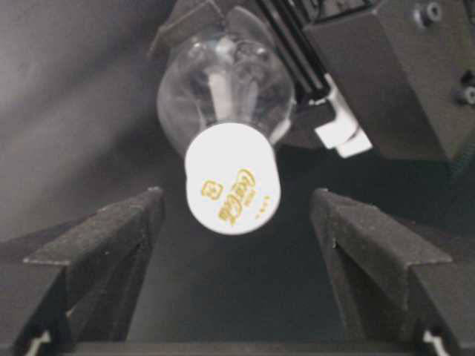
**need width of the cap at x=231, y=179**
3.2 centimetres.

